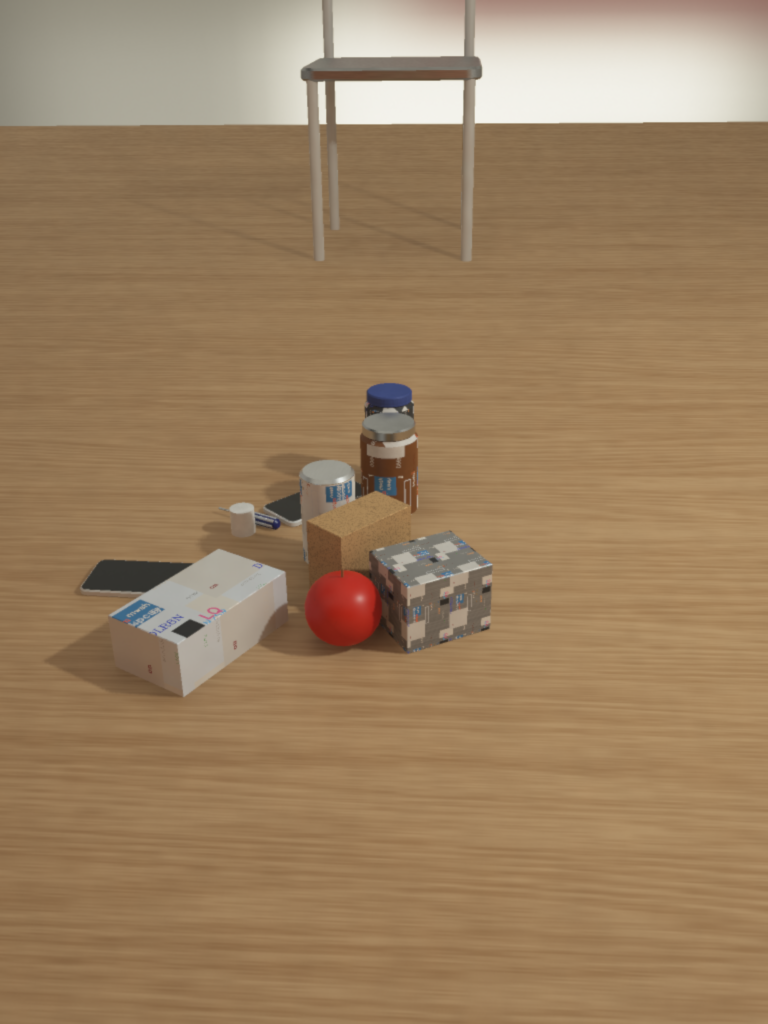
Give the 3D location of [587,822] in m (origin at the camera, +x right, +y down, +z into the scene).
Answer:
(0.173, 0.264, 0.891)

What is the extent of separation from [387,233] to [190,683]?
217.7cm

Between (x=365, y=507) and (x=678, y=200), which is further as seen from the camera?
(x=678, y=200)

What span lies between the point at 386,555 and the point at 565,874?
0.413 metres

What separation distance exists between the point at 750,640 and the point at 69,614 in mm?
758

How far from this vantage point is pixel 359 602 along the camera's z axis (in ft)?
3.587

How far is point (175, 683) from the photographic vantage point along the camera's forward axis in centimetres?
105.3

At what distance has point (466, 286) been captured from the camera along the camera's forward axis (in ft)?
8.084

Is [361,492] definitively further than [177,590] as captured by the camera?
Yes

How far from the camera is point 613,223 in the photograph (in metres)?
3.079

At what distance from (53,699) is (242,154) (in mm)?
3791

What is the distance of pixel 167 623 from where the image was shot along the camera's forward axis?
41.69 inches

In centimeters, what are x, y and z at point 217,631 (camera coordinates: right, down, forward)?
(-17.1, 12.3, 107.4)

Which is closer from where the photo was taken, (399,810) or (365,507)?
(399,810)

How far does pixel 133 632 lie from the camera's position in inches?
41.74

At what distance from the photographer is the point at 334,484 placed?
1.224 meters

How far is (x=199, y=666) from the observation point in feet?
3.489
